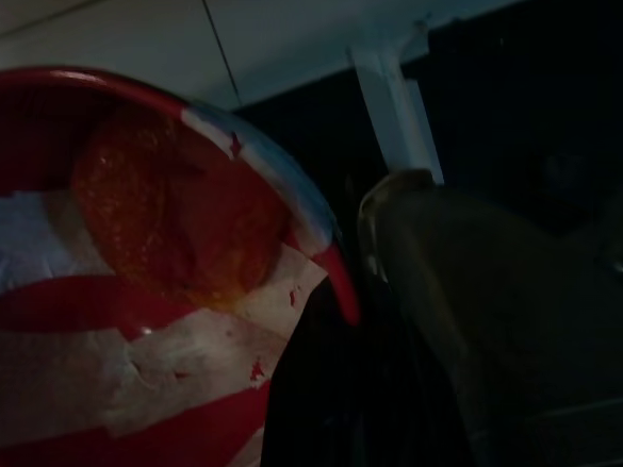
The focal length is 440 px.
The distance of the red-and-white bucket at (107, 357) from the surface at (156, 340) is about 0.7 in.
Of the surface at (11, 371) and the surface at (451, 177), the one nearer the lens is the surface at (11, 371).
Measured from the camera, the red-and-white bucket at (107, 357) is 5.7 in away.
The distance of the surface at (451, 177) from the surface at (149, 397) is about 13.5 in.
